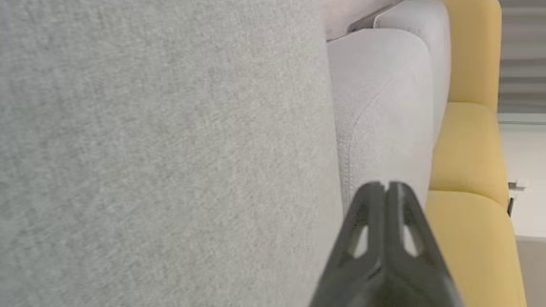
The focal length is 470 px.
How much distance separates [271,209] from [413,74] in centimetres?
92.9

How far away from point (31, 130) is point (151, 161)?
1.75 inches

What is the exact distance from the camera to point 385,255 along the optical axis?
0.077 metres

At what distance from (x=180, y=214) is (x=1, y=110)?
0.076 metres

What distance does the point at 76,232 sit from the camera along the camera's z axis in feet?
0.484

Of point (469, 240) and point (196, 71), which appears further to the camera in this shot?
point (469, 240)

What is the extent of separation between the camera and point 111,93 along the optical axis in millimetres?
158

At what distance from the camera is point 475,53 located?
2556mm

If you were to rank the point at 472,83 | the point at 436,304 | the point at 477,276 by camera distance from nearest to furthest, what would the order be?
the point at 436,304
the point at 477,276
the point at 472,83

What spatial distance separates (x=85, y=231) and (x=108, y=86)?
44mm

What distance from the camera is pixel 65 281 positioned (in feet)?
0.474

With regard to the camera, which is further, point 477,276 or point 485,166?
point 485,166

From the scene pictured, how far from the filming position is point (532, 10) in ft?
10.043

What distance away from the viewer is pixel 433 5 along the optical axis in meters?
2.265

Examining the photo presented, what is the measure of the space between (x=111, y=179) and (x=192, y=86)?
0.175ft

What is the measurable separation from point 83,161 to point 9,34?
1.51 inches

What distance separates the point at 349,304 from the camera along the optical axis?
0.070m

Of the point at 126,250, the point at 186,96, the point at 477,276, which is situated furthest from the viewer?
the point at 477,276

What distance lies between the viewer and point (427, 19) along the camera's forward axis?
1.811m

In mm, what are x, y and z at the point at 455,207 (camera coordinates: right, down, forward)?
(632, 189, 1538)

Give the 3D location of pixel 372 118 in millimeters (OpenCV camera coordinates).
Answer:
(150, -53, 694)

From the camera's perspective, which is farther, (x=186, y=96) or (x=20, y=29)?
(x=186, y=96)

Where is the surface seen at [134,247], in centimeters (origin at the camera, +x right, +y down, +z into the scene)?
(-4.5, 3.1, 16.7)
